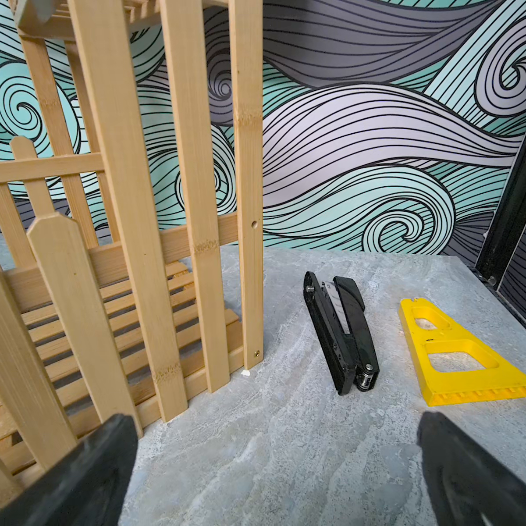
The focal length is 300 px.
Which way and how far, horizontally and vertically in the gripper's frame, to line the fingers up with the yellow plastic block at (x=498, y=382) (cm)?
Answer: right by 19.3 cm / down by 11.3 cm
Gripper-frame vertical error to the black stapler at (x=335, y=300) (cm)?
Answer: down by 9.9 cm
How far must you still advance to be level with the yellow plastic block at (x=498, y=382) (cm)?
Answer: 12.2 cm
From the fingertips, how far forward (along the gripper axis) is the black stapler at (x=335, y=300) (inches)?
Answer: 8.6 in
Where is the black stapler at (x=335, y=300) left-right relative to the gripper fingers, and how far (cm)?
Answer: right by 7.0 cm
